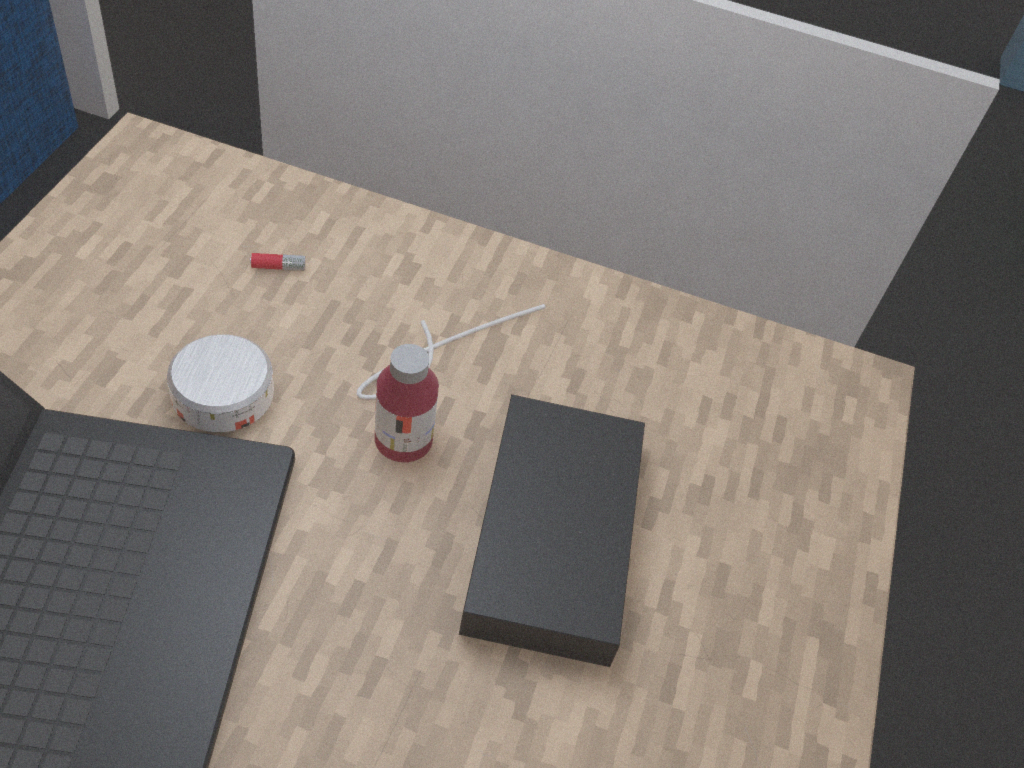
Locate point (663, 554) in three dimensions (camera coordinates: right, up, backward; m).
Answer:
(0.123, -0.139, -0.873)

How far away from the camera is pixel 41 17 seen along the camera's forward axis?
2.20 metres

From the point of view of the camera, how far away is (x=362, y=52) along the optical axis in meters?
1.36

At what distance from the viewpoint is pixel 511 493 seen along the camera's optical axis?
847mm

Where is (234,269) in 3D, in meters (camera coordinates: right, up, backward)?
(-0.262, 0.108, -1.013)

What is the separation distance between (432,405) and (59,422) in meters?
0.30

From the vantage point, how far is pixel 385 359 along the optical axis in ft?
3.17

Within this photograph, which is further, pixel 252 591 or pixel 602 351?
pixel 602 351

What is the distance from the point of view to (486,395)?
95.4 cm

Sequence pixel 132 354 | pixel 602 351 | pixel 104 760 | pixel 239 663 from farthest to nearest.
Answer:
pixel 602 351 > pixel 132 354 > pixel 239 663 > pixel 104 760

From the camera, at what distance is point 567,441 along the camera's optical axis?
2.906ft

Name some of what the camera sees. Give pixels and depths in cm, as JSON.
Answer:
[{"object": "can", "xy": [220, 383], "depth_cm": 88.3}, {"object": "laptop", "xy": [124, 583], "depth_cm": 78.5}]

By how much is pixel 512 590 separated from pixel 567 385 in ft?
0.79

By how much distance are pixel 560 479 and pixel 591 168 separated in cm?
62.4

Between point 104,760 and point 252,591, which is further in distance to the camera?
point 252,591

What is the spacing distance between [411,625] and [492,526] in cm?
9.6

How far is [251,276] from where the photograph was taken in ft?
3.31

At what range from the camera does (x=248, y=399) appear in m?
0.88
